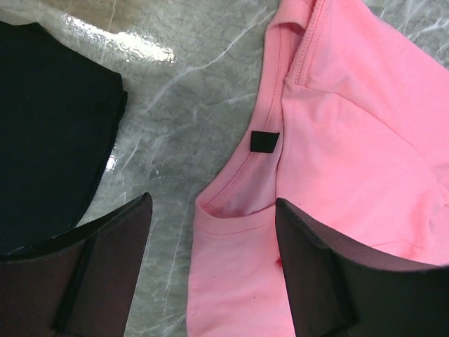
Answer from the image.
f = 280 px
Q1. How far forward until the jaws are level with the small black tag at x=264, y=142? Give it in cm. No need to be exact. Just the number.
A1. 7

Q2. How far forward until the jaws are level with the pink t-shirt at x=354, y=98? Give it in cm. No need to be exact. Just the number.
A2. 10

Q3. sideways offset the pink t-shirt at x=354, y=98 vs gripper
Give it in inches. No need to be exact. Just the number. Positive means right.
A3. +4

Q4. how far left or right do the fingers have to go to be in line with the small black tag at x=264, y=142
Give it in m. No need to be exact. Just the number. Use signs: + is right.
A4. +0.04

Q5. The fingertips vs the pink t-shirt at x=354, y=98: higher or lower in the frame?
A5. lower

